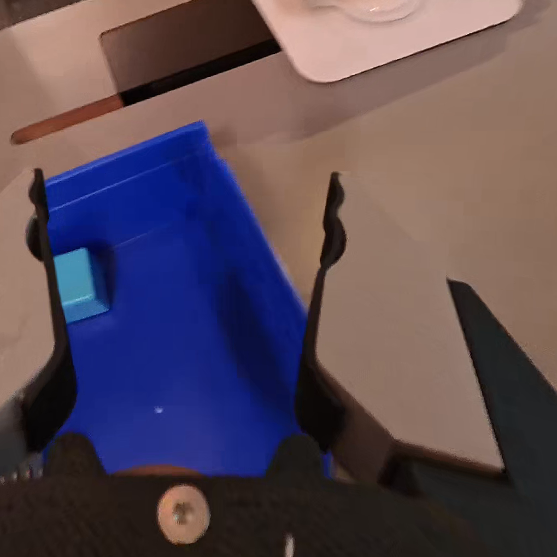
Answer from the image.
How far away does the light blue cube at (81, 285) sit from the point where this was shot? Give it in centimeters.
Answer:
29.8 centimeters.
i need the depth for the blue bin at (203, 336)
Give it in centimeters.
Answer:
33.6 centimeters.
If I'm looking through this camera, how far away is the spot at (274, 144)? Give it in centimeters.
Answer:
39.1 centimeters.
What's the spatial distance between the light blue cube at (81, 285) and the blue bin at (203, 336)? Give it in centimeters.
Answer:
9.8 centimeters.
